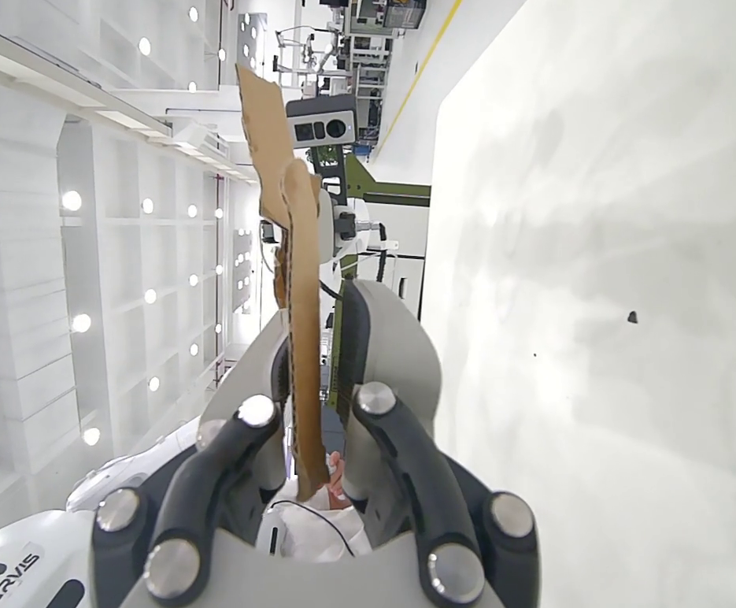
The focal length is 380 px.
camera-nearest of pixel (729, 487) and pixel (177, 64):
Pixel (729, 487).
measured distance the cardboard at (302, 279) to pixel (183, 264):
22.4 feet.
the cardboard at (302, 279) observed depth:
0.3 feet.
